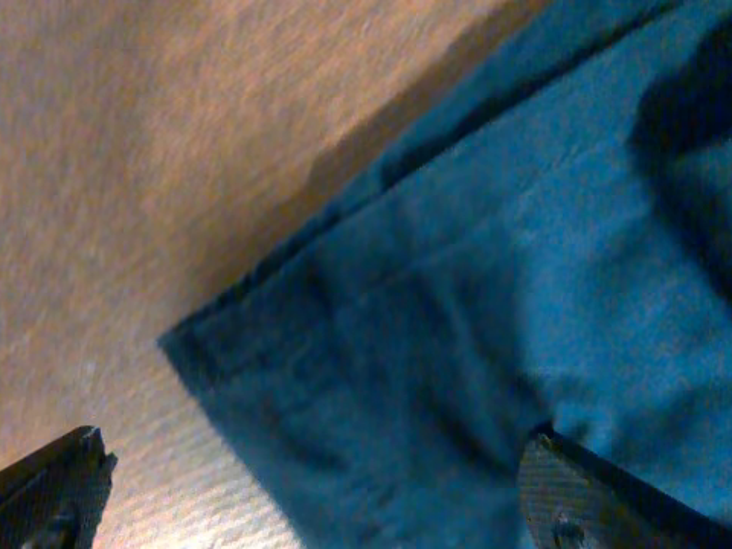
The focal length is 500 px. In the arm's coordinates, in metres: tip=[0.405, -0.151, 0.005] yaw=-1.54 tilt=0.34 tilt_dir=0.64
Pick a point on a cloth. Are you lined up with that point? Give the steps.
Cloth: at (543, 275)
Spot straight below the gripper: (328, 418)
Offset right in the picture ≈ 0.042 m
Offset up in the picture ≈ 0.034 m
Picture right, in the arm's axes = (cos(yaw), sin(yaw)) = (cos(-1.54), sin(-1.54)) = (0.031, -1.000)
Picture up, in the arm's axes = (-sin(yaw), cos(yaw)) = (1.000, 0.031)
Move = offset right * picture right + offset up * picture up = 0.042 * (0.031, -1.000) + 0.034 * (1.000, 0.031) = (0.035, -0.041) m
New position = tip + move = (0.405, -0.151) + (0.035, -0.041) = (0.440, -0.192) m
Length of the move = sqrt(0.035^2 + (-0.041)^2) = 0.054 m
Lined up (within 0.02 m)? 0.054 >= 0.02, so no
